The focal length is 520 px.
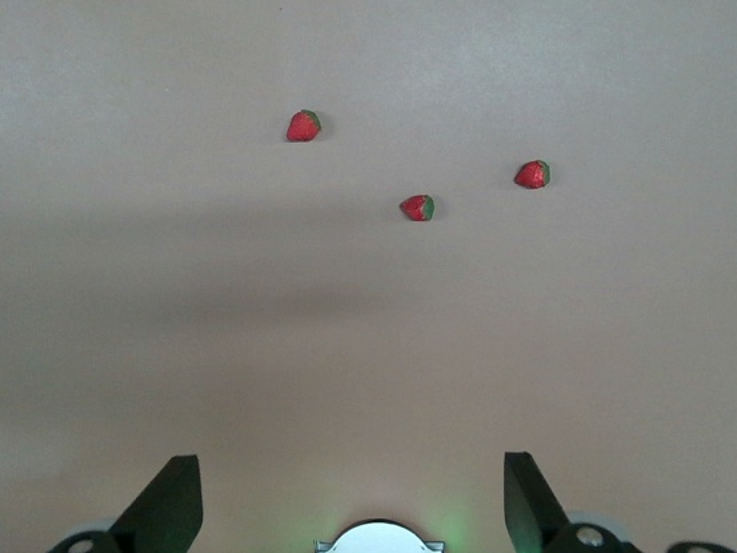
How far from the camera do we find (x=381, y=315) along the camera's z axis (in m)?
0.655

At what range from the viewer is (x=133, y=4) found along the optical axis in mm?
566

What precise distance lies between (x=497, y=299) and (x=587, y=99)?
0.252m

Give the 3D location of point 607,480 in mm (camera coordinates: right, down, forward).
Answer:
(331, 283, 700)

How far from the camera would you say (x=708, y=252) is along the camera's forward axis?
602mm

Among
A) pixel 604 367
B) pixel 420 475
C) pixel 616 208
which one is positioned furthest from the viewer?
pixel 420 475

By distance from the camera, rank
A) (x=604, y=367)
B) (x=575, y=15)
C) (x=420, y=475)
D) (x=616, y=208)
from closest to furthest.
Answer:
(x=575, y=15) → (x=616, y=208) → (x=604, y=367) → (x=420, y=475)

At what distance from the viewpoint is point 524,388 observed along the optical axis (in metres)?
0.670

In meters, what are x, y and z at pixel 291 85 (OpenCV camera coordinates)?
(-0.087, -0.215, 0.581)

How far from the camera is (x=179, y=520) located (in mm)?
137

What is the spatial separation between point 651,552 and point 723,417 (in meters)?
0.231

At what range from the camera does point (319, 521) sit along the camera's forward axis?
747 millimetres

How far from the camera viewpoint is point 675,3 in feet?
1.735

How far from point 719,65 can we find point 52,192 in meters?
0.779

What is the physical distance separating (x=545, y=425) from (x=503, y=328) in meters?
0.154

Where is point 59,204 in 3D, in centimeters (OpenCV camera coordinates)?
(-37.5, -8.8, 63.5)

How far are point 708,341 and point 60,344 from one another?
838mm

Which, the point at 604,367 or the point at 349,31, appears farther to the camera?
the point at 604,367

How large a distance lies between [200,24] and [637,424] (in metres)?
0.730

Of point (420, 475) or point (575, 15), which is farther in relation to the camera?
point (420, 475)

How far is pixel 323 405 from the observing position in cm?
69.3

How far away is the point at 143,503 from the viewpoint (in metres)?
0.124
